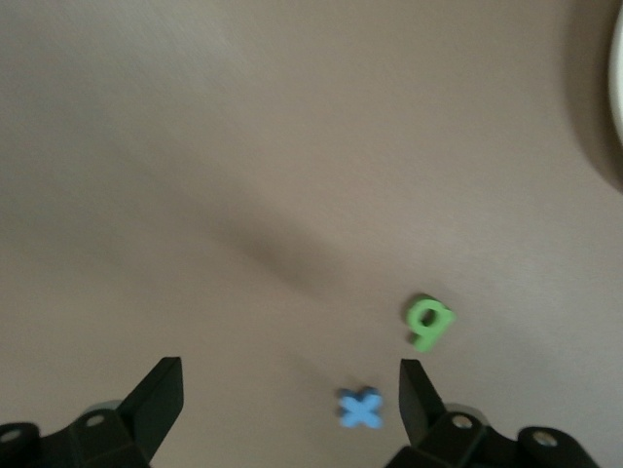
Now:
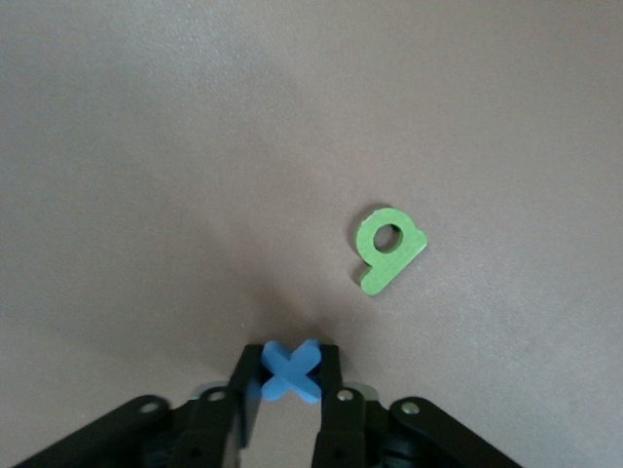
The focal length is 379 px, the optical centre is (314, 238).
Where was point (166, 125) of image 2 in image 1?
[280, 267]
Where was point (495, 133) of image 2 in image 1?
[489, 241]
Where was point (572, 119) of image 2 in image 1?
[538, 225]
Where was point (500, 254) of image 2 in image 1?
[501, 314]
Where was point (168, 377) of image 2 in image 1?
[300, 417]
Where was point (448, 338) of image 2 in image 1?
[474, 369]
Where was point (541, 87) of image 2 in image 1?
[515, 208]
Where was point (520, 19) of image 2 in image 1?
[496, 170]
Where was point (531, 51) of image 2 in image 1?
[506, 187]
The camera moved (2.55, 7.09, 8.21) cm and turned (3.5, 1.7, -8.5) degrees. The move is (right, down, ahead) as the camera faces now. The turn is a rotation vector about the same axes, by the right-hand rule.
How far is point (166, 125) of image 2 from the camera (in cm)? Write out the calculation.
In image 1: (280, 267)
Lens distortion: small
Without the rotation = (280, 267) rotated by (-3.5, -1.7, 8.5) degrees = (263, 284)
Shift in y = 284 - 125 = 159 px
Pixels from centre = 284 - 238 = 46 px
Depth = (focal length * move down - pixels from centre * move ahead) / shift = (379 * 7.09 - 46 * 8.21) / 159 = (2687.11 - 377.66) / 159 = 2309.45 / 159 = 14.5 cm
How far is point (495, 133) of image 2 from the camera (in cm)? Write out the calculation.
In image 1: (489, 241)
Lens distortion: small
Without the rotation = (489, 241) rotated by (-3.5, -1.7, 8.5) degrees = (472, 289)
Shift in y = 289 - 133 = 156 px
Pixels from centre = 289 - 238 = 51 px
Depth = (focal length * move down - pixels from centre * move ahead) / shift = (379 * 7.09 - 51 * 8.21) / 156 = (2687.11 - 418.71) / 156 = 2268.4 / 156 = 14.5 cm
